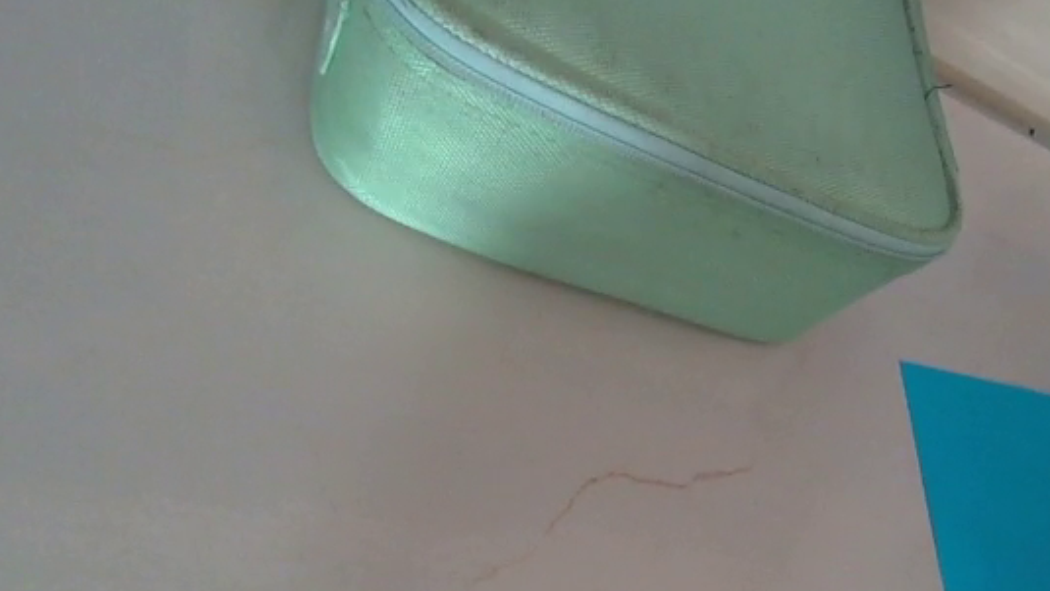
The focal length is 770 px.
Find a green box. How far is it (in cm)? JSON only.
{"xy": [629, 99], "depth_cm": 21.4}
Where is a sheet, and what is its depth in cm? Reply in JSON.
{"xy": [1041, 531], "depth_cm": 38.6}
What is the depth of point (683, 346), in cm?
31.0
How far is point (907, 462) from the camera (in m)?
0.354
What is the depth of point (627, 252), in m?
0.264
